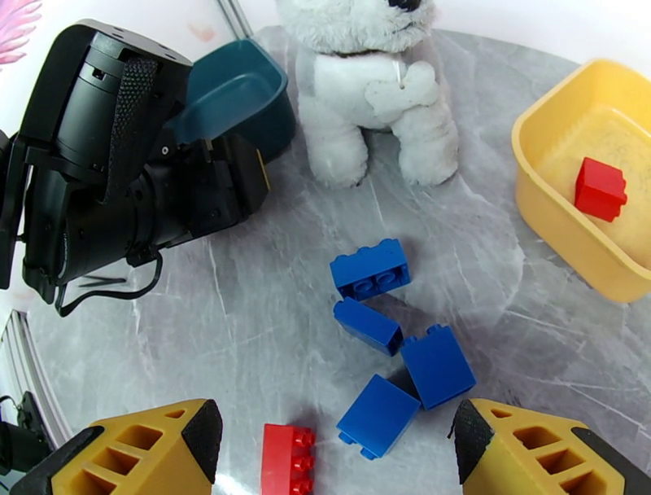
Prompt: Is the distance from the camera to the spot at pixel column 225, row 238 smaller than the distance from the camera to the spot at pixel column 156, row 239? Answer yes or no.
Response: no

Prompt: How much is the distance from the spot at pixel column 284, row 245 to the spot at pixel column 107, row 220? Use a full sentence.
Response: The estimated distance from the spot at pixel column 107, row 220 to the spot at pixel column 284, row 245 is 16.1 cm.

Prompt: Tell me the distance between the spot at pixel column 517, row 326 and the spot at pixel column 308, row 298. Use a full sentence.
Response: Between the spot at pixel column 517, row 326 and the spot at pixel column 308, row 298, the distance is 15.0 cm.

